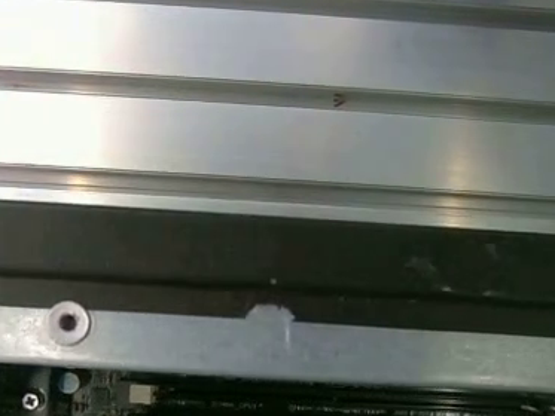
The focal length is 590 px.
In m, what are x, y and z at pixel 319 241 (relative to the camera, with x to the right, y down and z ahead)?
(0.005, 0.004, 0.068)

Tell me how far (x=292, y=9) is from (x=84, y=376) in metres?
0.171

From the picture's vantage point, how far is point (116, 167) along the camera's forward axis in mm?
238

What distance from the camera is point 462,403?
8.46 inches

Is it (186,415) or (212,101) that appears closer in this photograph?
(186,415)

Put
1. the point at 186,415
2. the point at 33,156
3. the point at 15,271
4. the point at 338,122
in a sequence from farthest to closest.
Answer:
the point at 338,122, the point at 33,156, the point at 186,415, the point at 15,271

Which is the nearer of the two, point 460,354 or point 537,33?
point 460,354

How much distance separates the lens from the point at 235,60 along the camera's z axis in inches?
9.91

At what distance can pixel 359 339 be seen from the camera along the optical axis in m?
0.067

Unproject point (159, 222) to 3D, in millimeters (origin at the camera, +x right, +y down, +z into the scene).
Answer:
(-13, 2, 66)

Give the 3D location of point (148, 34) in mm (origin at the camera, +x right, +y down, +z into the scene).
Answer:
(-54, -71, 249)

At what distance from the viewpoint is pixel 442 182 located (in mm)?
254

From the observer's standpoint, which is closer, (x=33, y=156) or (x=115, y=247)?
(x=115, y=247)

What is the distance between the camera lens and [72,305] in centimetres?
6.5

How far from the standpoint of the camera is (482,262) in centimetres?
6.9

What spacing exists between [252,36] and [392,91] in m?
0.063

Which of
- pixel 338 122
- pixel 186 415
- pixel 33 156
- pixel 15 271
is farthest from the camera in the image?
pixel 338 122

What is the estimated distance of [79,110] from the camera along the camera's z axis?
0.241m

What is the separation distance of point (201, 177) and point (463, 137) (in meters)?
0.111

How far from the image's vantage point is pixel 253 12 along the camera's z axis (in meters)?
0.256

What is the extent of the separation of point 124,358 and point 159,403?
149 millimetres
